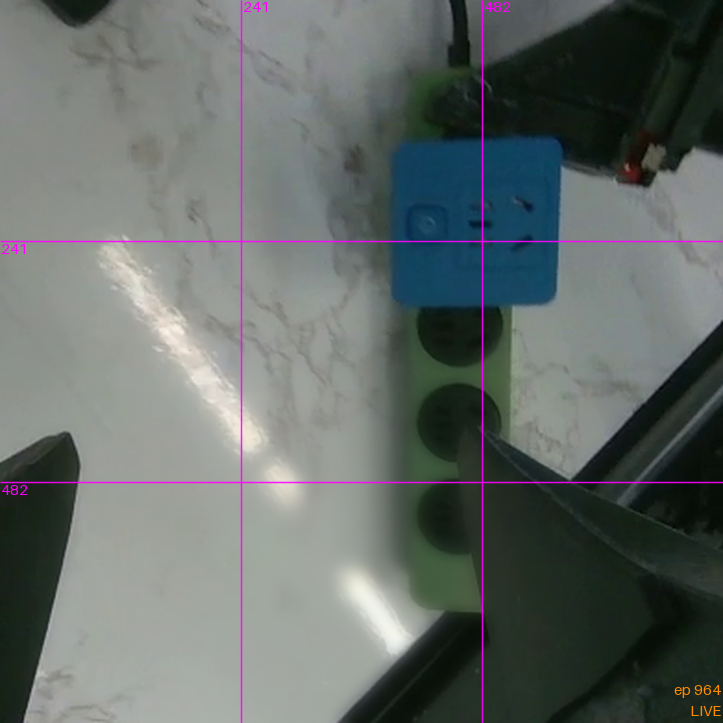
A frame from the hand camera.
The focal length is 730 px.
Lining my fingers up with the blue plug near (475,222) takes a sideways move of 73 millimeters right.
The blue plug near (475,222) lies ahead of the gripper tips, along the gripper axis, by 117 millimeters.
